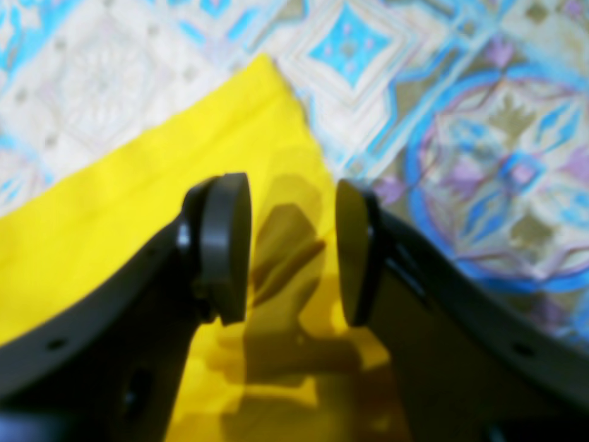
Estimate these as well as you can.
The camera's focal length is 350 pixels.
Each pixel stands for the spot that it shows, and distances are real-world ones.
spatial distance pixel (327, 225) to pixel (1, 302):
15.7 cm
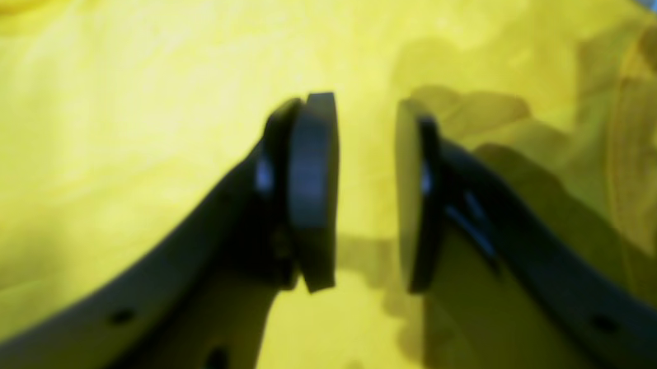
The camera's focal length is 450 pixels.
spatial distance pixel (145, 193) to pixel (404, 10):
14.2 cm
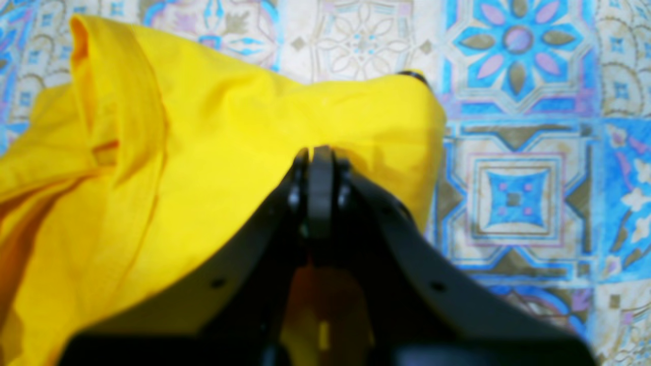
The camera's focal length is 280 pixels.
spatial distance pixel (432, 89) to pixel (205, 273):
14.4 cm
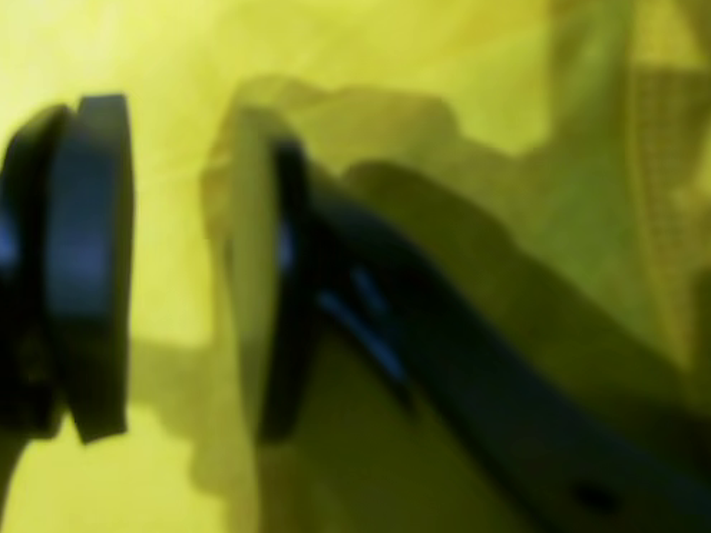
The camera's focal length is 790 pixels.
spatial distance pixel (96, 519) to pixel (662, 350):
11.0 cm
